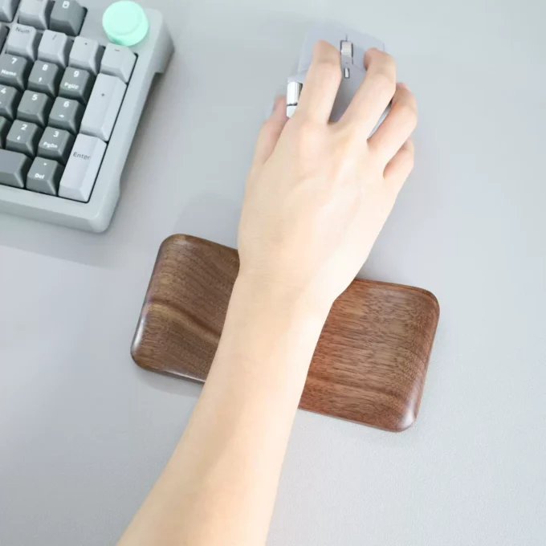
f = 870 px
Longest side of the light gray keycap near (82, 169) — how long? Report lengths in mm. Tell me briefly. Maybe 38 millimeters.
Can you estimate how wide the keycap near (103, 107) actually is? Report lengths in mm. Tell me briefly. Around 18 millimeters across.
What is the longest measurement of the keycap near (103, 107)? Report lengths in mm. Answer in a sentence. I'd put the keycap near (103, 107) at 37 millimeters.
